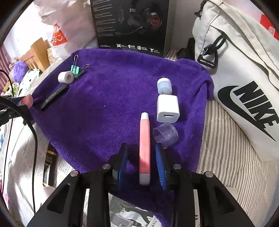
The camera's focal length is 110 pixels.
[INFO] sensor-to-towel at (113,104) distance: 16 centimetres.
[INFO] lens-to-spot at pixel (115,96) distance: 17 centimetres.
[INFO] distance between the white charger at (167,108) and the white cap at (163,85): 5 centimetres.
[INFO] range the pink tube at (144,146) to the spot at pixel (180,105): 9 centimetres.
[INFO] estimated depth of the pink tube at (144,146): 11 centimetres.
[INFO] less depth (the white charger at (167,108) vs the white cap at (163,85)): The white charger.
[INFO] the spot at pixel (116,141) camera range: 13 centimetres.
